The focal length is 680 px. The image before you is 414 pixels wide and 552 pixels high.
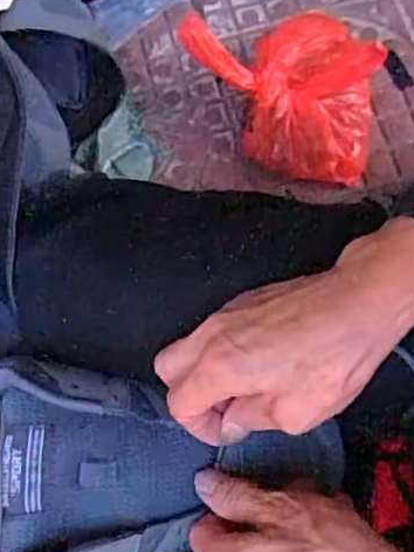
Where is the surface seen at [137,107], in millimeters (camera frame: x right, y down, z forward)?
(-88, -211, 858)

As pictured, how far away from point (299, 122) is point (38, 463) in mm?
575

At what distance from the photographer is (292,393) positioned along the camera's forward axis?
297 mm

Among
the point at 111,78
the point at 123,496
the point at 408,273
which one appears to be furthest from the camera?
the point at 111,78

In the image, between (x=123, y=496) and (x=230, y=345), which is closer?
(x=230, y=345)

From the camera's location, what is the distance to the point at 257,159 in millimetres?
819

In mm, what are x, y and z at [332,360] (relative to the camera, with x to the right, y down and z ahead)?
(53, 36, 291)

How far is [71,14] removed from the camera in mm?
765

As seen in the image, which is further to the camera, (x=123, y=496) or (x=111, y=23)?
(x=111, y=23)

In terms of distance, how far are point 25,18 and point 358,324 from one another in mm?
596

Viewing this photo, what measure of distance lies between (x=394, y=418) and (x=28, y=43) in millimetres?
592

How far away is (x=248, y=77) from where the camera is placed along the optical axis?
0.783m

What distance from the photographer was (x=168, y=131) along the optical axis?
849mm

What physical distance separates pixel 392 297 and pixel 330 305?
1.00 inches

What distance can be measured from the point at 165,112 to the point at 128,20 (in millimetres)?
130

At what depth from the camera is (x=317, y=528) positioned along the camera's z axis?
0.938 ft

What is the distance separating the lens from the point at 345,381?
0.961 ft

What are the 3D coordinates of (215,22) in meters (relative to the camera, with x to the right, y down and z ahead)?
(0.010, -0.329, 0.906)

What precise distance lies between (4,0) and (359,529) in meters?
0.669

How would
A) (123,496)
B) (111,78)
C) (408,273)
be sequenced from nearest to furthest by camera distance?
(408,273), (123,496), (111,78)

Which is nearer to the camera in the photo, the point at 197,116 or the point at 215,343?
the point at 215,343

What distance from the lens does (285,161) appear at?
0.813 m

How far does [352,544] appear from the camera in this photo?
0.898ft
